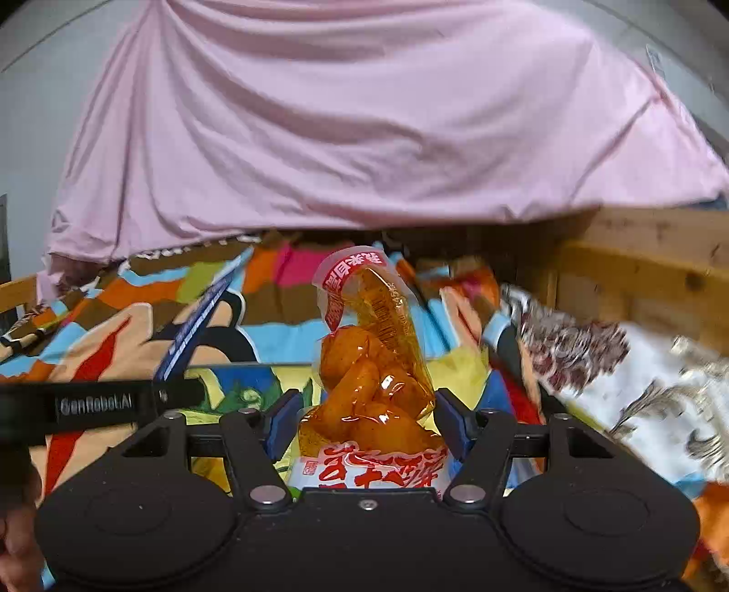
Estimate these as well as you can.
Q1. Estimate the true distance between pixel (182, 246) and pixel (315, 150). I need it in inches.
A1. 11.7 in

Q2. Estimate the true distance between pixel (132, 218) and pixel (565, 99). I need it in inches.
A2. 36.3 in

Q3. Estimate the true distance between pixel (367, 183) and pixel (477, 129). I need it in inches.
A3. 8.0 in

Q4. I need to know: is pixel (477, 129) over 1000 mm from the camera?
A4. No

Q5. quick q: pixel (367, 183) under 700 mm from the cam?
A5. Yes

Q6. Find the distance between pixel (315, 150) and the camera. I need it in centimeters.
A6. 54.4 cm

